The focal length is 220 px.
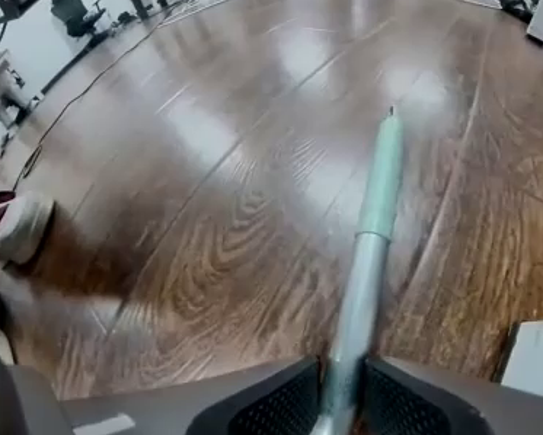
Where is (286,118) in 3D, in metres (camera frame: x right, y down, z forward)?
(0.010, -0.087, 0.191)

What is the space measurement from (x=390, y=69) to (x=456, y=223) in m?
0.196

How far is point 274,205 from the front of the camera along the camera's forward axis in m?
0.148

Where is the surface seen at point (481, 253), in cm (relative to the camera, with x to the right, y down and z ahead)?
(11.8, 1.8, 8.7)

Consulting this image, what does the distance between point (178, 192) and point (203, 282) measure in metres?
0.084

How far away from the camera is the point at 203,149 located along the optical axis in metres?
0.204

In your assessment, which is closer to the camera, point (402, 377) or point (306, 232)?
point (402, 377)

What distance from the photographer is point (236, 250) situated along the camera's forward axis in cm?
14.1

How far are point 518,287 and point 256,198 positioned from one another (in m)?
0.178

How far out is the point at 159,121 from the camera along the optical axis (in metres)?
0.267

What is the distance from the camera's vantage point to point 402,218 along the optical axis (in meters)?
0.115

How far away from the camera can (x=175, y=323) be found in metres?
0.132

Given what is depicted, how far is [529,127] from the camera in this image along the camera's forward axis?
4.47 inches

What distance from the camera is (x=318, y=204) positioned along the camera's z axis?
13.8 centimetres

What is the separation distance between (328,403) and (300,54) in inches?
13.83

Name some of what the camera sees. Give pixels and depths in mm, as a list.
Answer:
- shaft (369, 248): 112 mm

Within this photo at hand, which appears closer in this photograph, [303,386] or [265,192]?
[303,386]

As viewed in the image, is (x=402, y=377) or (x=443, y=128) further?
(x=443, y=128)
